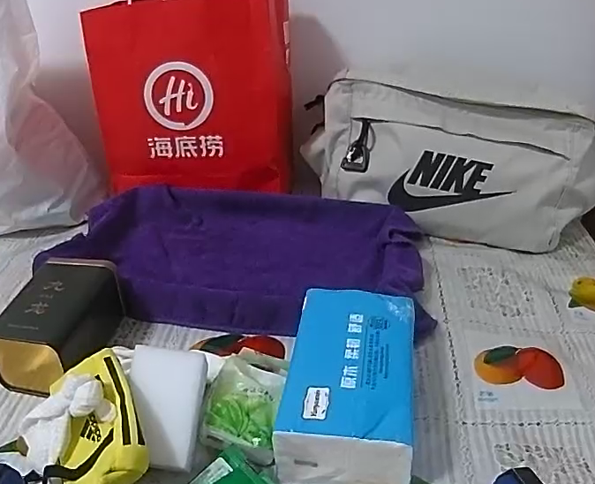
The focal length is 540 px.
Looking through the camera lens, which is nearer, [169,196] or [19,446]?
[19,446]

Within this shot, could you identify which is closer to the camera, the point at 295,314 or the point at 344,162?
the point at 295,314

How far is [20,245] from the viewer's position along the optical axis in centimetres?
63.5

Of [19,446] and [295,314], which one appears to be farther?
[295,314]

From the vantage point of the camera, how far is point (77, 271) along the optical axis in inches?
18.11

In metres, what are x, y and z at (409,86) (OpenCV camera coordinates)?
(0.131, -0.183, 0.611)

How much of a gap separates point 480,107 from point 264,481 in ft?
1.563

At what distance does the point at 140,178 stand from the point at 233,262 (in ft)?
0.645

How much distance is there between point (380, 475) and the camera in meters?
0.321

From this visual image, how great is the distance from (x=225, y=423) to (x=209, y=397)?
0.024 m

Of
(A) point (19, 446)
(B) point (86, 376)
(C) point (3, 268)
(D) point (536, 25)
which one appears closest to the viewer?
(B) point (86, 376)

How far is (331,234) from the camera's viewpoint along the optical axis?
625 mm

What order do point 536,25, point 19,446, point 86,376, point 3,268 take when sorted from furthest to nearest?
point 536,25
point 3,268
point 19,446
point 86,376

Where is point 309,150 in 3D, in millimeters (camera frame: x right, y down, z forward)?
(16, -115, 680)

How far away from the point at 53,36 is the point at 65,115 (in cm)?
12.3

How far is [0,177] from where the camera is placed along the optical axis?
0.584 metres

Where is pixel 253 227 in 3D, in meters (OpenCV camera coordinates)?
(-0.051, -0.017, 0.643)

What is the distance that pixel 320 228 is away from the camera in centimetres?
63.3

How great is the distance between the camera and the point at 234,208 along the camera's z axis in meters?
0.659

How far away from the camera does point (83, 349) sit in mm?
417

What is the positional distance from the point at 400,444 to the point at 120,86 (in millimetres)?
519

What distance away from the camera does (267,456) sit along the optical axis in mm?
349

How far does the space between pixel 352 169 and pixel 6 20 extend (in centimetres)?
44.1
